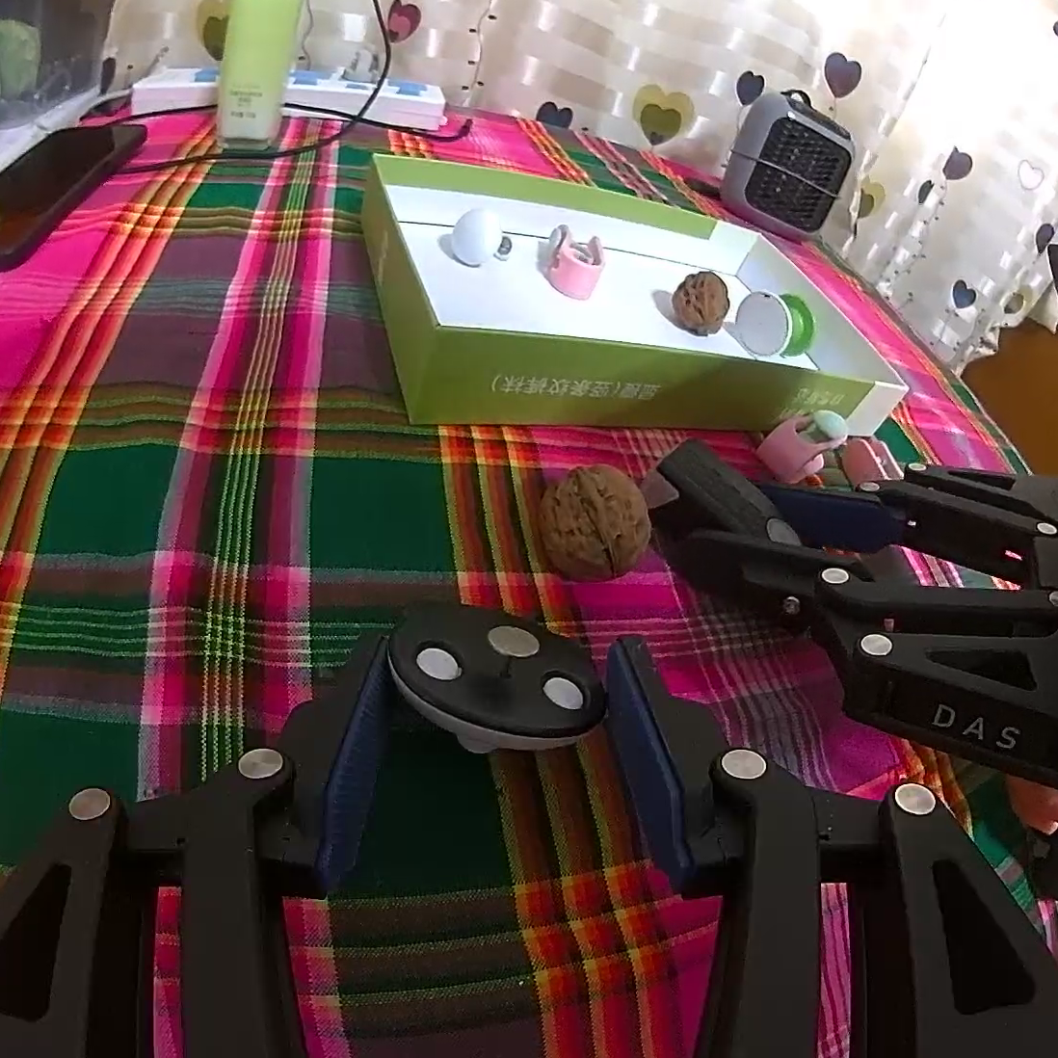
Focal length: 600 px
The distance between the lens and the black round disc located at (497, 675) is 10.8 cm.
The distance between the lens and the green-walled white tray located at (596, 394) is 18.6 cm.
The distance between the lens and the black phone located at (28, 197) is 19.9 cm.
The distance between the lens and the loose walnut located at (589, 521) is 14.7 cm.
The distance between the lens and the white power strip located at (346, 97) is 36.4 cm.
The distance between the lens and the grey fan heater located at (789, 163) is 43.0 cm.
